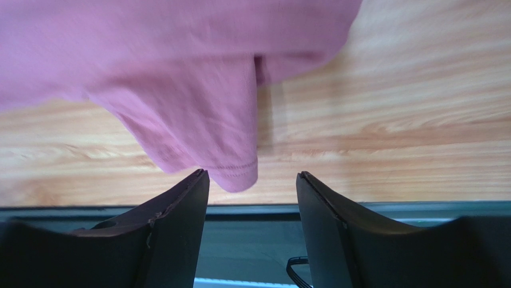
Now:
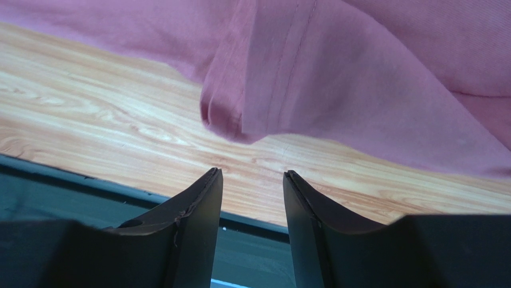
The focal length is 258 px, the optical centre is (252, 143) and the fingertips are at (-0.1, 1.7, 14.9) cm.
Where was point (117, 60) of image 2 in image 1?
[47, 112]
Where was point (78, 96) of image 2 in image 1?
[49, 147]
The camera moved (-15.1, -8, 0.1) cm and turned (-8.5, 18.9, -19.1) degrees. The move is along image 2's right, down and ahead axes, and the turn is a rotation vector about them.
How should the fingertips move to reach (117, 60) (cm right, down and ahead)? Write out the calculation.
Match in image 1: (47, 112)
Lens distortion: small
Without the rotation = (47, 112) rotated by (8.5, -18.9, 19.1) degrees = (-127, -71)
Disparity in x = -127 - 117 = -244 px
Pixels from centre = -127 - 252 = -379 px
Depth = (focal length * move right - pixels from centre * move ahead) / disparity = (258 * (-15.1) - (-379) * 0.1) / (-244) = (-3895.8 - (-37.9)) / (-244) = -3857.9 / (-244) = 15.8 cm
Right of the camera = (x - centre x) * depth / focal length = (117 - 252) * 15.8 / 258 = -8.3 cm
Down from the camera = (y - centre y) * depth / focal length = (60 - 143) * 15.8 / 258 = -5.1 cm
Offset = (right, down, depth) - fingertips = (-8.3, -5.1, 15.8) - (-0.1, 1.7, 14.9) = (-8.2, -6.8, 0.9) cm
Between the fingers? no
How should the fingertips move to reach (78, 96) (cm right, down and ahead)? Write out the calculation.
Match in image 1: (49, 147)
Lens distortion: small
Without the rotation = (49, 147) rotated by (8.5, -18.9, 19.1) degrees = (-134, -17)
Disparity in x = -134 - 78 = -212 px
Pixels from centre = -134 - 252 = -386 px
Depth = (focal length * move right - pixels from centre * move ahead) / disparity = (258 * (-15.1) - (-386) * 0.1) / (-212) = (-3895.8 - (-38.6)) / (-212) = -3857.2 / (-212) = 18.2 cm
Right of the camera = (x - centre x) * depth / focal length = (78 - 252) * 18.2 / 258 = -12.3 cm
Down from the camera = (y - centre y) * depth / focal length = (96 - 143) * 18.2 / 258 = -3.3 cm
Offset = (right, down, depth) - fingertips = (-12.3, -3.3, 18.2) - (-0.1, 1.7, 14.9) = (-12.2, -5.0, 3.3) cm
Between the fingers? no
